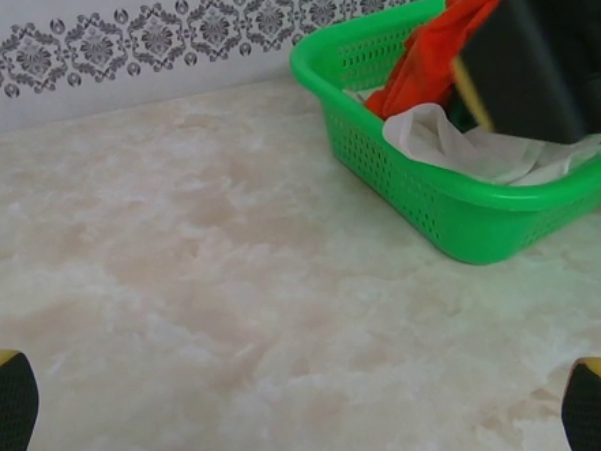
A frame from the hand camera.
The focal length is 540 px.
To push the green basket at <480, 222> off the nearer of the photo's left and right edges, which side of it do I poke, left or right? left
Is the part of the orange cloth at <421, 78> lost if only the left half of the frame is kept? yes
